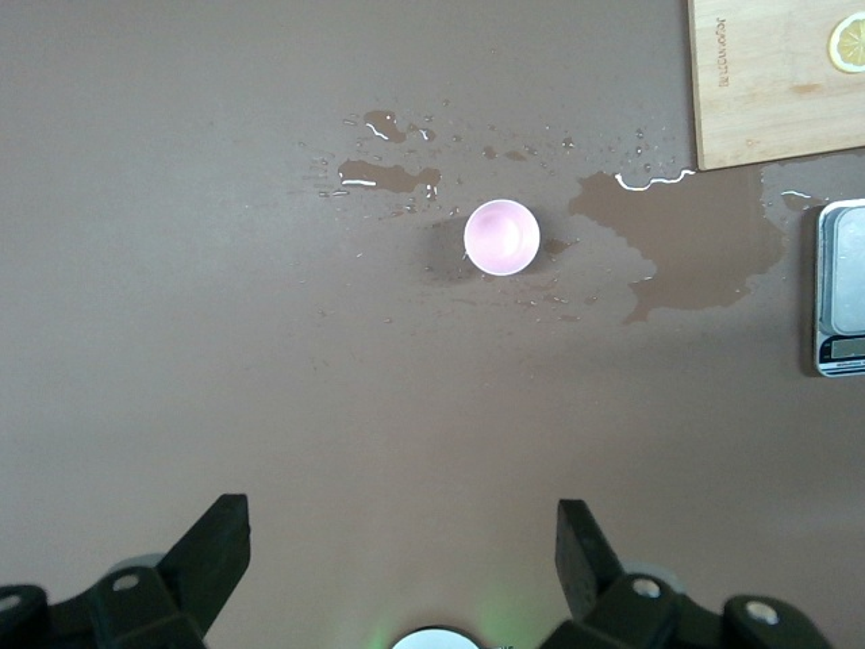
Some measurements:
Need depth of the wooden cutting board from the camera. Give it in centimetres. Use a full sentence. The distance between the lens and the wooden cutting board is 56.5 cm.
